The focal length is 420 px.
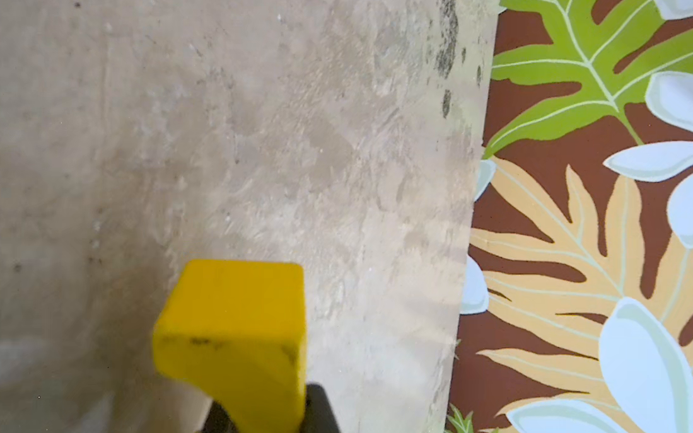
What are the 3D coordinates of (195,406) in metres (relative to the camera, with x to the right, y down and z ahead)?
(-0.044, 0.051, 0.122)

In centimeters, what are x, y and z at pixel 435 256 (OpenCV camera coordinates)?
(6.2, 2.6, 33.8)

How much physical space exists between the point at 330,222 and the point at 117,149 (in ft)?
0.345

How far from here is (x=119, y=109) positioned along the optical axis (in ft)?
0.272

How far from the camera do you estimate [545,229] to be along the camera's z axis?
486 millimetres

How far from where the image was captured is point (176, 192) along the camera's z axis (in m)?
0.101

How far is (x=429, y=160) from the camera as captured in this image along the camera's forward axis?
0.289m

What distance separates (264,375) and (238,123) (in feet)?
0.221

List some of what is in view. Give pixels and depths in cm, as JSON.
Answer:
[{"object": "yellow block", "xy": [234, 318], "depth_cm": 7.9}]

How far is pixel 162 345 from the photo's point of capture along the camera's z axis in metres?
0.074

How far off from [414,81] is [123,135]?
0.618 feet

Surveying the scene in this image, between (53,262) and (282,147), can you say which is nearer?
(53,262)

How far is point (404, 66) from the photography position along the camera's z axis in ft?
0.748

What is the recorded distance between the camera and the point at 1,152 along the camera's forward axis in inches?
2.49

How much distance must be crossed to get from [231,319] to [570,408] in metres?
0.485

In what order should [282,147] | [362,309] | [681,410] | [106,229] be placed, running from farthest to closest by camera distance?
[681,410] → [362,309] → [282,147] → [106,229]

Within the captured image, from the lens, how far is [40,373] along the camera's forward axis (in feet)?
0.255

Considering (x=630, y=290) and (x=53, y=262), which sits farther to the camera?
(x=630, y=290)
